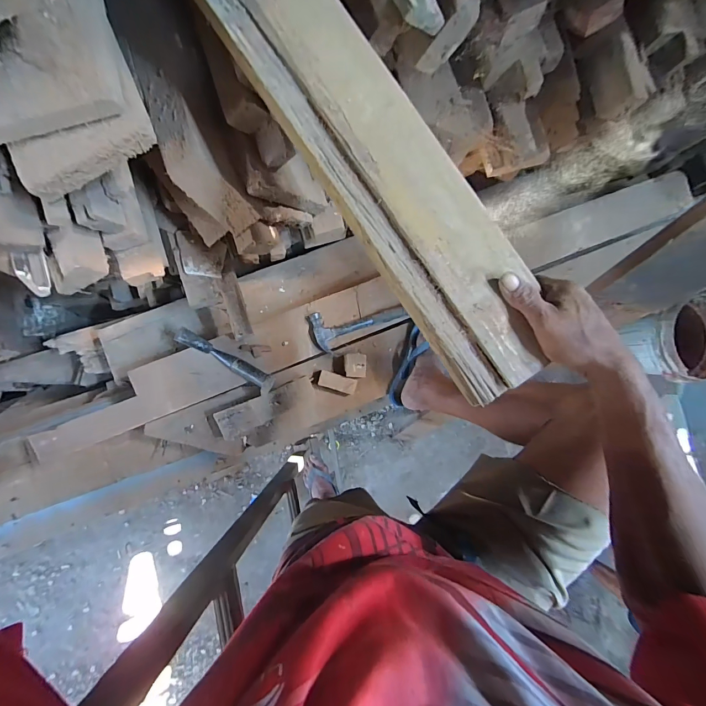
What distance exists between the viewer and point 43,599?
1787mm

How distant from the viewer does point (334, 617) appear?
0.746 ft

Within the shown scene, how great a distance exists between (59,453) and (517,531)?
88.5cm

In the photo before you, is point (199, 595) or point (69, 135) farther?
point (199, 595)

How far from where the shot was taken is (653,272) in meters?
0.48

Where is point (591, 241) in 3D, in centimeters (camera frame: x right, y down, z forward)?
(64.6, -30.2, 98.4)

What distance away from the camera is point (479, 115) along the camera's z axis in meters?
0.68

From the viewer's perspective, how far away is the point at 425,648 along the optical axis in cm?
20.5

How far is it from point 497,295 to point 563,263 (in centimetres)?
81.3

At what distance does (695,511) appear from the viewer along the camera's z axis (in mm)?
313

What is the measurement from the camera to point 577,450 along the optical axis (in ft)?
1.52

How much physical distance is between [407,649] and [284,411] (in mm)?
627

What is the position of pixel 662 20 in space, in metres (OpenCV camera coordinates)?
(0.660, -0.711, 0.788)

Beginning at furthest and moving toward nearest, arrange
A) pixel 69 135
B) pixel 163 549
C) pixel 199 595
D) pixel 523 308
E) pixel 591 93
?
pixel 163 549 → pixel 591 93 → pixel 199 595 → pixel 69 135 → pixel 523 308

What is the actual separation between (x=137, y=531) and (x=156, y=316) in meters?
1.69

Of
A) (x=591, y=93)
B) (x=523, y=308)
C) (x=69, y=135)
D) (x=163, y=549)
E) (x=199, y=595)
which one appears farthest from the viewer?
(x=163, y=549)

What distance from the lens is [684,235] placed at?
0.41 metres

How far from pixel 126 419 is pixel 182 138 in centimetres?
61.1

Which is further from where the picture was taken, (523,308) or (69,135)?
(69,135)

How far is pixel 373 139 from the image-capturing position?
392 millimetres

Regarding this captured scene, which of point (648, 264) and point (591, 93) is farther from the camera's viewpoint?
point (591, 93)

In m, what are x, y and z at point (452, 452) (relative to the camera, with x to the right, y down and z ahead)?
(0.631, 0.636, 2.266)

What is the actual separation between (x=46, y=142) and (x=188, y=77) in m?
0.23
